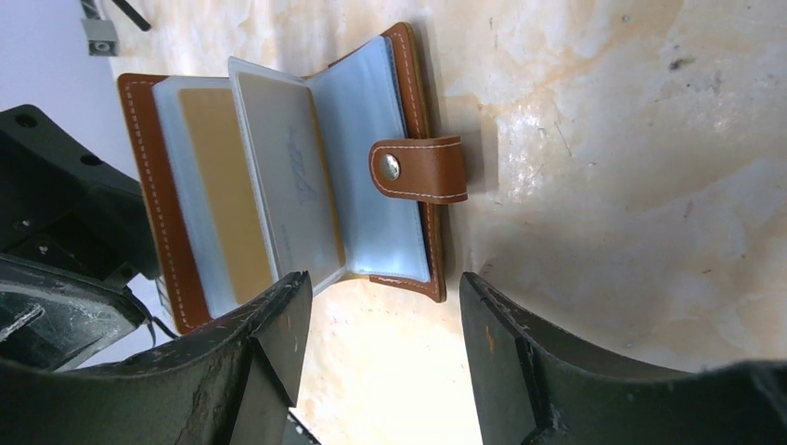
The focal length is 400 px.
The card holder located at [348, 215] — how far ahead of the fingertips along the approach axis? A rough figure will do. Tell me briefly.
=> Around 4 cm to go.
Relative to my gripper, is the card holder located at [348, 215] on the left or the right? Tell me briefly.
=> Left, no doubt.
Side of the pale gold stowed card with respect to the end effector: left or right? Answer in a sentence.
=> Pretty sure it's left.
